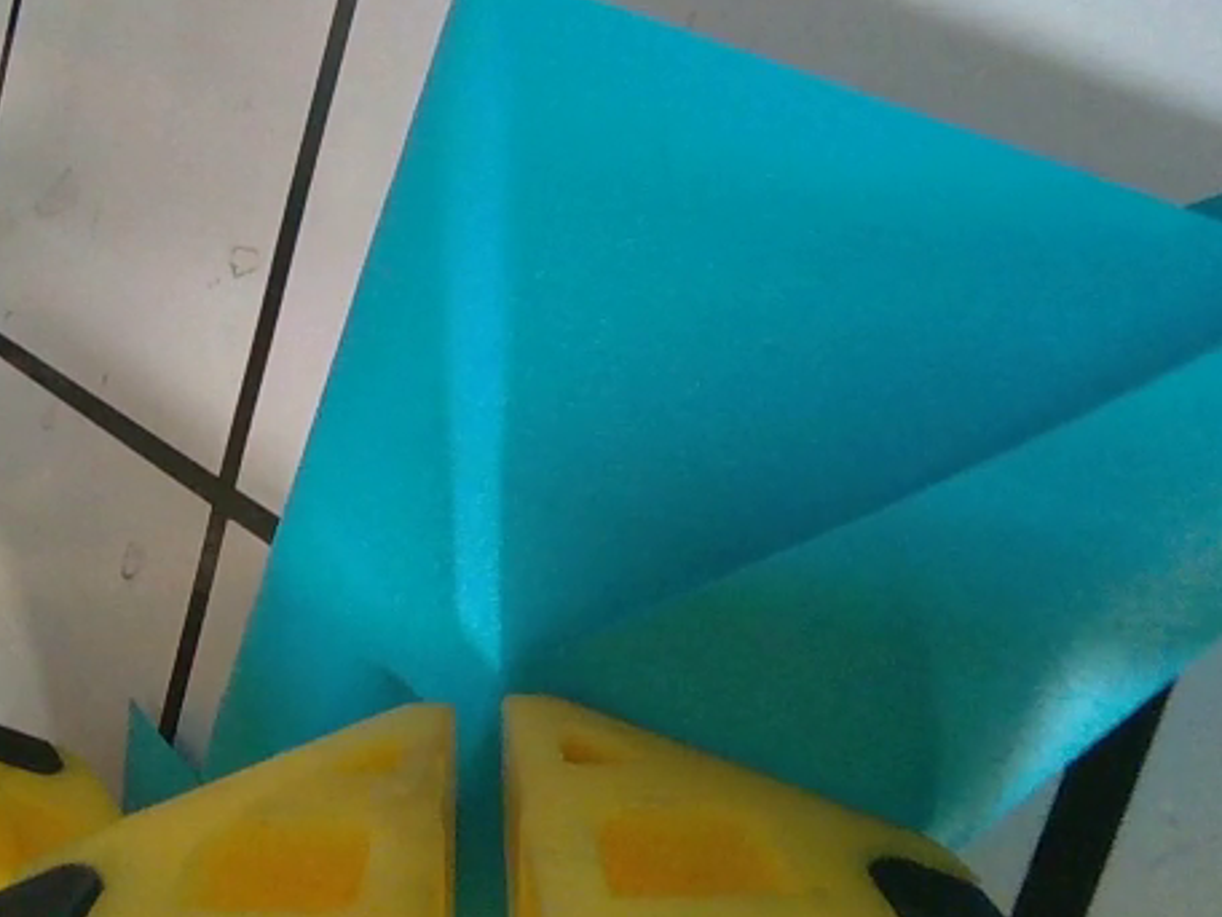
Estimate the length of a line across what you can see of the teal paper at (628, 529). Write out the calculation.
Physical span ≈ 7.4 cm
Endpoints: (317, 422), (1132, 704)
Apparent span = sqrt((1132 - 317)^2 + (704 - 422)^2) = 862 px
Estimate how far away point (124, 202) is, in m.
0.164
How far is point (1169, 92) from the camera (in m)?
0.070
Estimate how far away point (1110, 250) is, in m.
0.064
